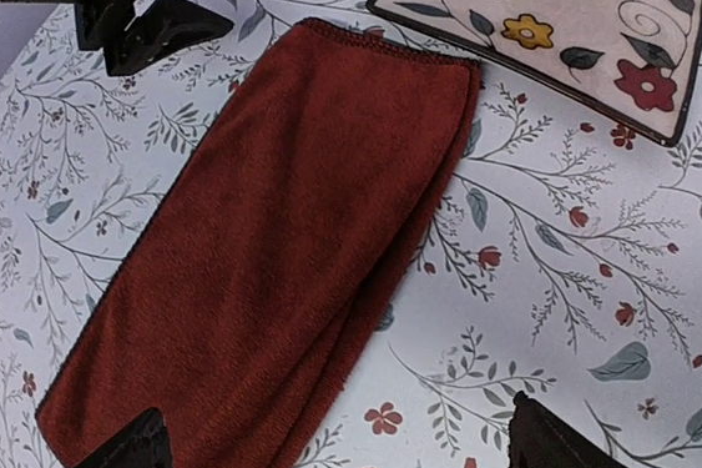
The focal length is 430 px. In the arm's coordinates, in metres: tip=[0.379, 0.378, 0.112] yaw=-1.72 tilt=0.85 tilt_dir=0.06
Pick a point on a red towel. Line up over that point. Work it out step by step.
Red towel: pixel (237, 317)
Going straight down, the gripper lands at: (391, 403)
Gap right in the picture ≈ -0.071 m
Gap up in the picture ≈ 0.043 m
Picture right, in the arm's axes = (cos(yaw), sin(yaw)) = (cos(-1.72), sin(-1.72)) = (-0.149, -0.989)
Picture up, in the arm's axes = (-sin(yaw), cos(yaw)) = (0.989, -0.149)
Move = gap right × picture right + gap up × picture up = -0.071 × (-0.149, -0.989) + 0.043 × (0.989, -0.149) = (0.053, 0.064) m
Target = tip + move = (0.379, 0.378) + (0.053, 0.064) = (0.432, 0.442) m
Length of the move = √(0.053² + 0.064²) = 0.083 m
Already lined up (within 0.02 m)? 0.083 ≥ 0.02, so no
